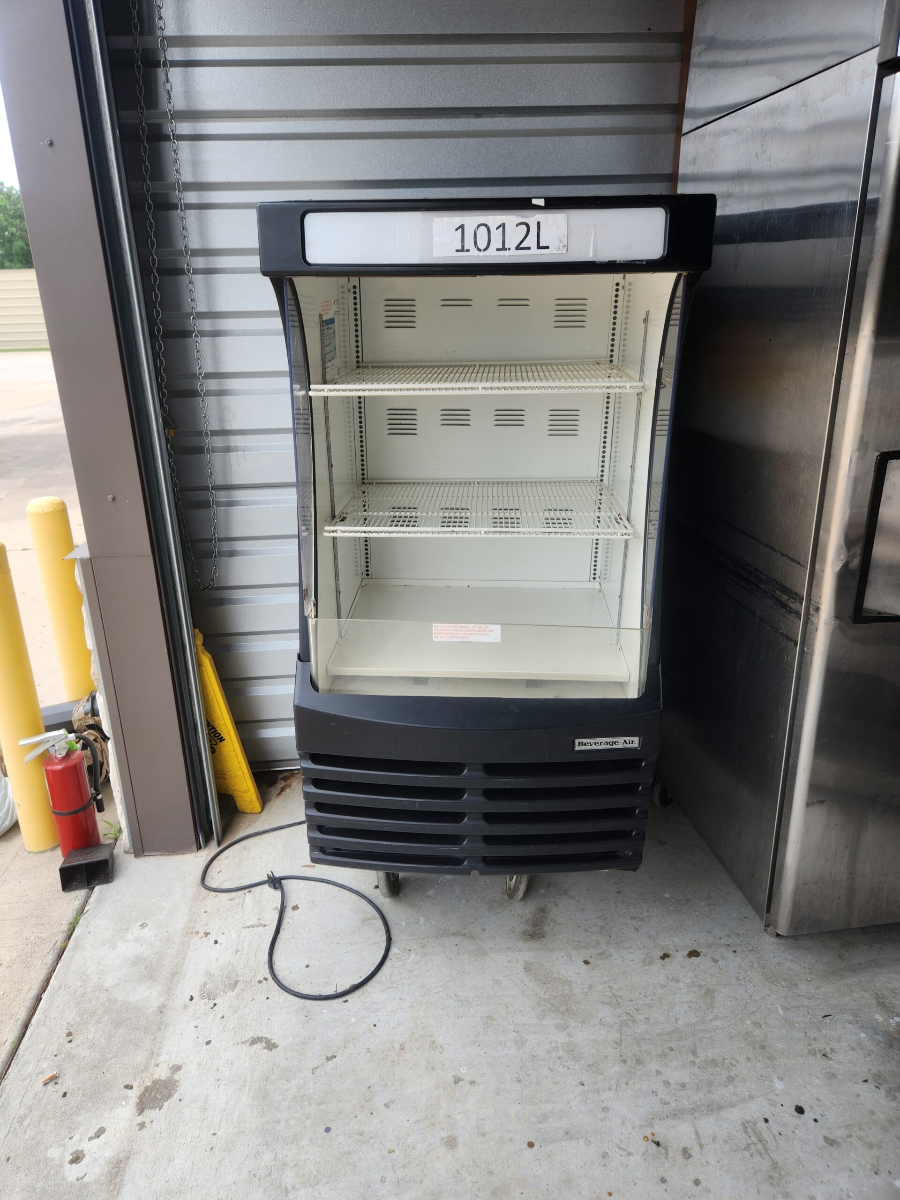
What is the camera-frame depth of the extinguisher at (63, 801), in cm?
213.9
